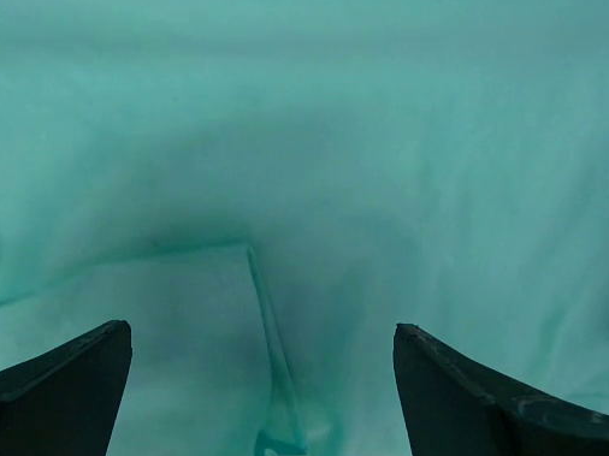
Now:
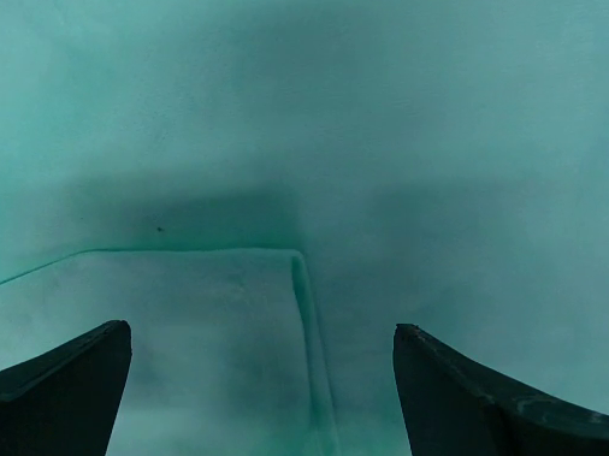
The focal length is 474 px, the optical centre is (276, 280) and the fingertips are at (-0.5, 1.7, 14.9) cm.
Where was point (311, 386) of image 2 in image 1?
[270, 353]
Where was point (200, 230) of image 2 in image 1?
[183, 240]
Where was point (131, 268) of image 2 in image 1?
[136, 273]
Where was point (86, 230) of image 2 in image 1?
[102, 247]
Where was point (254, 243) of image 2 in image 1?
[220, 242]
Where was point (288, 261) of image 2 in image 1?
[244, 253]
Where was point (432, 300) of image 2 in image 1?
[343, 278]
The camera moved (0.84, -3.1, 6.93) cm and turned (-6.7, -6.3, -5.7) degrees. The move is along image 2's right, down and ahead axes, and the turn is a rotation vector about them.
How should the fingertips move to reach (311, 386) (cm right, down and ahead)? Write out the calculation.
Match in image 1: (270, 353)
Lens distortion: small
Without the rotation = (270, 353) rotated by (6.7, 6.3, 5.7) degrees = (318, 299)
Parallax in y = 299 - 386 = -87 px
Pixels from centre = 299 - 280 = 19 px
Depth = (focal length × move down - pixels from centre × move ahead) / parallax = (474 × (-3.1) - 19 × 6.93) / (-87) = (-1469.4 - 131.67) / (-87) = -1601.07 / (-87) = 18.4 cm
Right of the camera = (x - centre x) × depth / focal length = (311 - 276) × 18.4 / 474 = 1.4 cm
Down from the camera = (y - centre y) × depth / focal length = (386 - 280) × 18.4 / 474 = 4.1 cm
From the fingertips = (right, down, depth) - fingertips = (1.4, 4.1, 18.4) - (-0.5, 1.7, 14.9) = (1.9, 2.4, 3.5) cm
Between the fingers? no
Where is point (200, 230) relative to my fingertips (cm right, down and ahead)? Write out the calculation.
Match in image 1: (183, 240)
Lens distortion: small
Without the rotation = (183, 240) rotated by (6.7, 6.3, 5.7) degrees = (242, 178)
Parallax in y = 178 - 230 = -52 px
Pixels from centre = 178 - 280 = -102 px
Depth = (focal length × move down - pixels from centre × move ahead) / parallax = (474 × (-3.1) - (-102) × 6.93) / (-52) = (-1469.4 - (-706.86)) / (-52) = -762.54 / (-52) = 14.7 cm
Right of the camera = (x - centre x) × depth / focal length = (200 - 276) × 14.7 / 474 = -2.4 cm
Down from the camera = (y - centre y) × depth / focal length = (230 - 280) × 14.7 / 474 = -1.6 cm
From the fingertips = (right, down, depth) - fingertips = (-2.4, -1.6, 14.7) - (-0.5, 1.7, 14.9) = (-1.9, -3.3, -0.2) cm
Between the fingers? no
